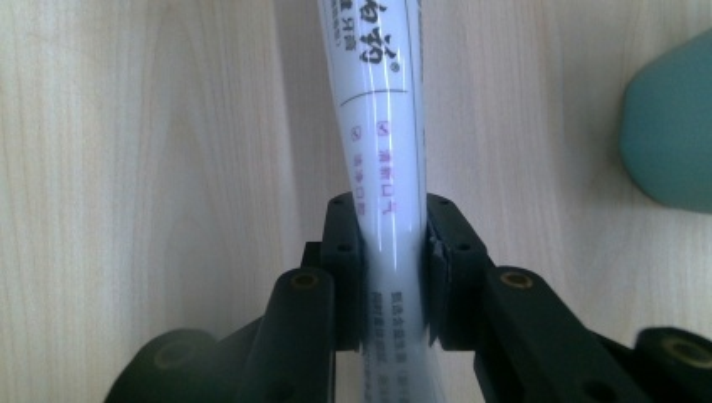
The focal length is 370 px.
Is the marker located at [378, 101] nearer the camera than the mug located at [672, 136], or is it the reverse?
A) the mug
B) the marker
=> B
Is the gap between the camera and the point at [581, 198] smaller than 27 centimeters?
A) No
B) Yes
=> B
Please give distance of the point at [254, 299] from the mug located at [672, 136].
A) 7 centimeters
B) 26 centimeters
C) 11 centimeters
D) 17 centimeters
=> D
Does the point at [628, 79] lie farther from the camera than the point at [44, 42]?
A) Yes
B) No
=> A
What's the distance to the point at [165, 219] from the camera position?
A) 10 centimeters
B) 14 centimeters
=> B
